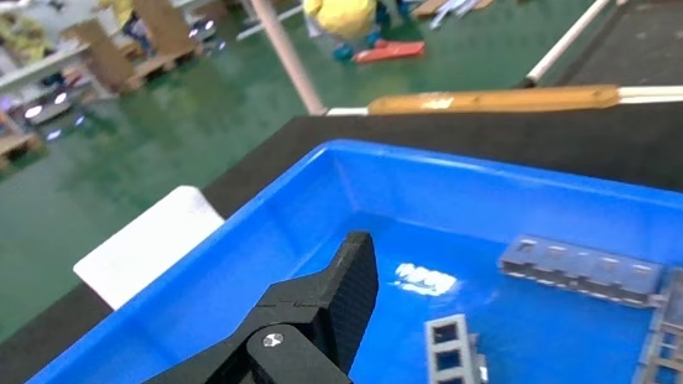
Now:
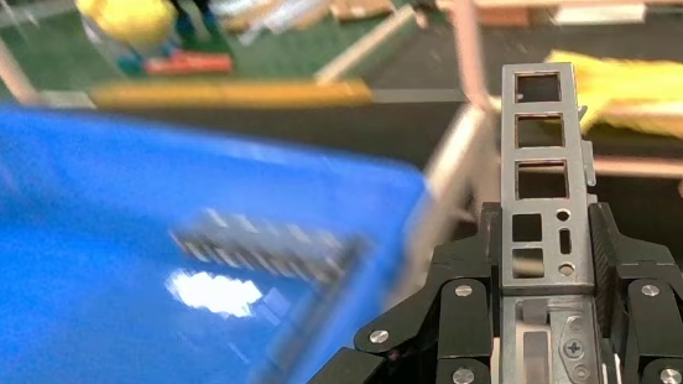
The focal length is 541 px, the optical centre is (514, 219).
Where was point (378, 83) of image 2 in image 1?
[588, 70]
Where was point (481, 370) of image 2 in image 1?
on the gripper
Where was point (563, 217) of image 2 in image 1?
moved
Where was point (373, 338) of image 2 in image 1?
on the gripper
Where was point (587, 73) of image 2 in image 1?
out of view
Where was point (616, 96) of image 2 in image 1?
out of view
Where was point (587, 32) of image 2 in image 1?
out of view
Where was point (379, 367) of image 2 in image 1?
on the gripper
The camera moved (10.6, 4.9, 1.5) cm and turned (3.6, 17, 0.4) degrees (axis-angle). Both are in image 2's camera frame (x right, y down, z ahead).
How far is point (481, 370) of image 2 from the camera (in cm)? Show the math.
In image 1: it moves with the camera, so can't triangulate
Depth by eye ≈ 9.7 cm
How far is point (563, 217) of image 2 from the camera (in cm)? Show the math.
In image 1: it moved, so can't triangulate
Depth by eye ≈ 16.5 cm
